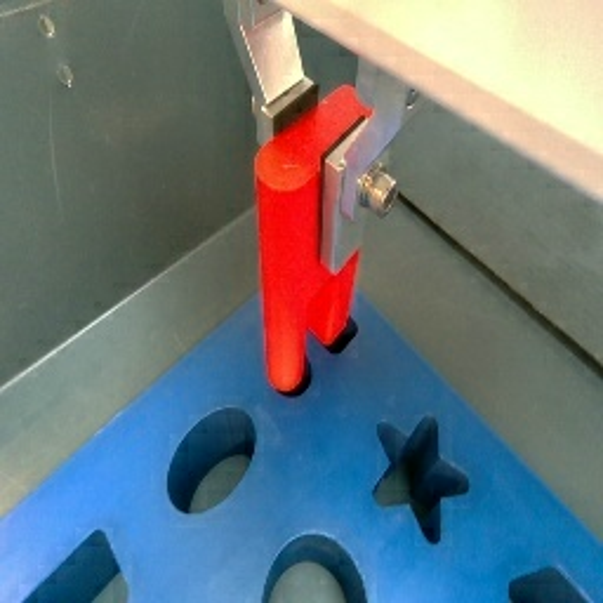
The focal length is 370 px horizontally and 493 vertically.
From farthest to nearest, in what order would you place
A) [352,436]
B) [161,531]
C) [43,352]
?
[43,352]
[352,436]
[161,531]

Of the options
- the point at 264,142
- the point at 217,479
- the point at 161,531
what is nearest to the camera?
the point at 264,142

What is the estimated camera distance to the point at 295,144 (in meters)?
0.124

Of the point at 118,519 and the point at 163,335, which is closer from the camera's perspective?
the point at 118,519

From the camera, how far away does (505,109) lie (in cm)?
6.2

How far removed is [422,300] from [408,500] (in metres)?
0.118

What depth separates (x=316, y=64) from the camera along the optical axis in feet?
1.031

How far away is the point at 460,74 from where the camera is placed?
0.065 meters

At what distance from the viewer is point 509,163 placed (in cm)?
28.3

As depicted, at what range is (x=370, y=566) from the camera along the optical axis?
0.507 feet

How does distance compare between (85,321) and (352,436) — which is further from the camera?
(85,321)

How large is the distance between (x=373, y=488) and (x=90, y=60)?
237 millimetres

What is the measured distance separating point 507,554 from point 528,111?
15.4 cm

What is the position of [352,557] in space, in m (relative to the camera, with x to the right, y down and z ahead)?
(0.025, 0.082, 0.156)

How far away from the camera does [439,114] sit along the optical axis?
31.2cm

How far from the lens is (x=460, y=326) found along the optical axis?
276 millimetres

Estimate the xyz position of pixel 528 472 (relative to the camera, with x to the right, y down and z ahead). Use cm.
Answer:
(11.3, 6.2, 17.5)

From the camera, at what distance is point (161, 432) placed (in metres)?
0.179

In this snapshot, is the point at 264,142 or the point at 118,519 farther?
the point at 118,519

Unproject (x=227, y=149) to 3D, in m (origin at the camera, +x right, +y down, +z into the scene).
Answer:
(-0.054, -0.091, 0.292)

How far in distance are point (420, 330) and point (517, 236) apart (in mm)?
96

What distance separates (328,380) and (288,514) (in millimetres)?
55

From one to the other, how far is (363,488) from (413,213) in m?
0.219
